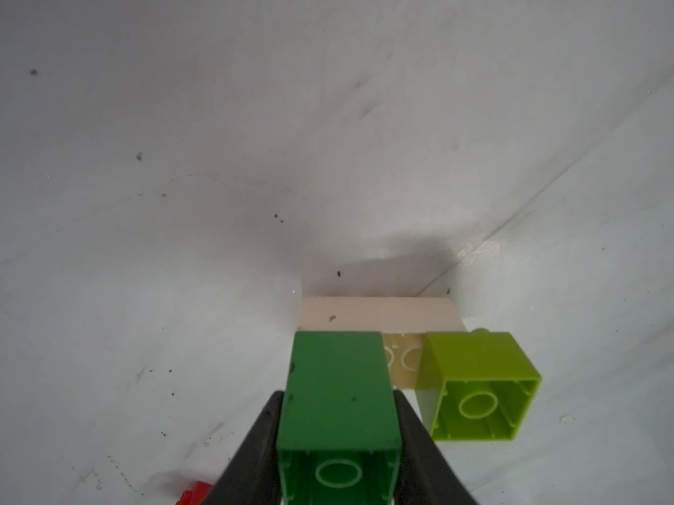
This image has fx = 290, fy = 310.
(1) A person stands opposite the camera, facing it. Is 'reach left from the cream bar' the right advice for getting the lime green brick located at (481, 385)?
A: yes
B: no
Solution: A
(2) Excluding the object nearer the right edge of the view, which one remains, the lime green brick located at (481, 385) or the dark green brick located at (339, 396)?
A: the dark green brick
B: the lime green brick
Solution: A
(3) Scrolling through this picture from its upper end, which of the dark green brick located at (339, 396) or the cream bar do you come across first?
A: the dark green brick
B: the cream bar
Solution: B
